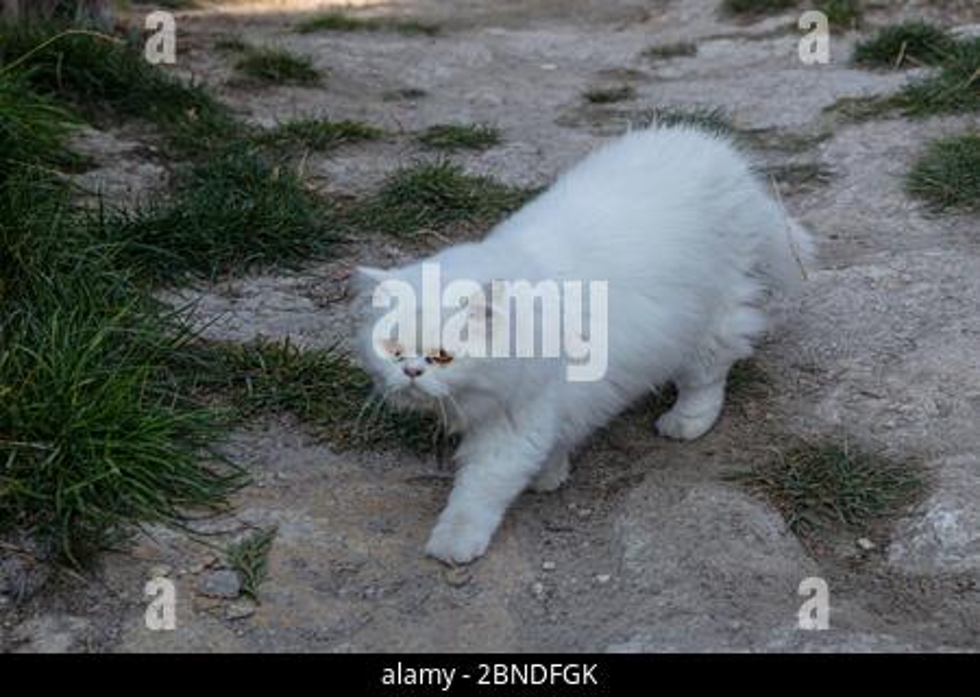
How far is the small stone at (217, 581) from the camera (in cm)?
302.3
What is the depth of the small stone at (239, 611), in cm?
295.9
